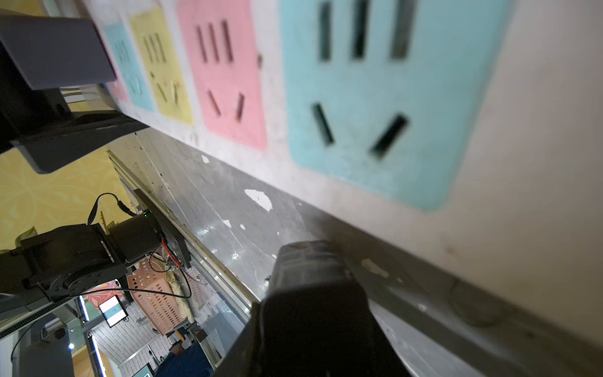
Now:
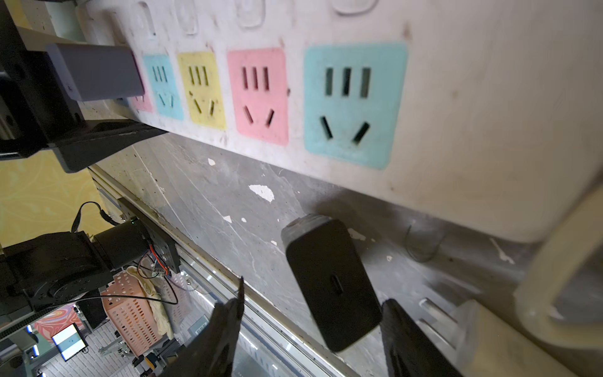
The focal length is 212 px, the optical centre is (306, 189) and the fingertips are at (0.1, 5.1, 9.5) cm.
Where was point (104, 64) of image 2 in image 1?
[52, 42]
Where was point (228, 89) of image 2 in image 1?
[186, 65]
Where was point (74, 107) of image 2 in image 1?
[56, 98]
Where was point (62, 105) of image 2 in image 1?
[38, 95]
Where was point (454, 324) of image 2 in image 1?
out of view
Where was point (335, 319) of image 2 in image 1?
out of view
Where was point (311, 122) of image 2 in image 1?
[298, 113]
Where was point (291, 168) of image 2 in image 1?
[275, 185]
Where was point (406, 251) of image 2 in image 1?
[451, 306]
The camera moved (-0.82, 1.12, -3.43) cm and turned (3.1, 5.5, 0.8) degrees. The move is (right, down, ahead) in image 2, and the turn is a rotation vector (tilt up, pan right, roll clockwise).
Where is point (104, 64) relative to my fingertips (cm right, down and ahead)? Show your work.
In image 1: (52, 42)
Lens distortion: small
With the camera's turn undone = (52, 42) rotated by (-3.1, -5.5, -0.8) degrees = (5, 45)
Parallax in x = 5 - 104 = -99 px
Pixels from centre = 5 - 306 = -301 px
Depth = (focal length × move right - pixels from centre × move ahead) / parallax = (212 × (-0.82) - (-301) × (-3.43)) / (-99) = (-173.84 - 1032.43) / (-99) = -1206.27 / (-99) = 12.2 cm
Right of the camera ≈ -11.7 cm
Down from the camera ≈ -6.8 cm
From the fingertips = (right, down, depth) - fingertips = (-11.7, -6.8, 12.2) - (0.1, 5.1, 9.5) = (-11.8, -11.9, 2.7) cm
Between the fingers? no
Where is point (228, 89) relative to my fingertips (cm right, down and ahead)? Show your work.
In image 1: (186, 65)
Lens distortion: small
With the camera's turn undone = (186, 65) rotated by (-3.1, -5.5, -0.8) degrees = (160, 75)
Parallax in x = 160 - 228 = -68 px
Pixels from centre = 160 - 306 = -146 px
Depth = (focal length × move right - pixels from centre × move ahead) / parallax = (212 × (-0.82) - (-146) × (-3.43)) / (-68) = (-173.84 - 500.78) / (-68) = -674.62 / (-68) = 9.9 cm
Right of the camera ≈ -3.7 cm
Down from the camera ≈ -4.4 cm
From the fingertips = (right, down, depth) - fingertips = (-3.7, -4.4, 9.9) - (0.1, 5.1, 9.5) = (-3.8, -9.5, 0.4) cm
Between the fingers? no
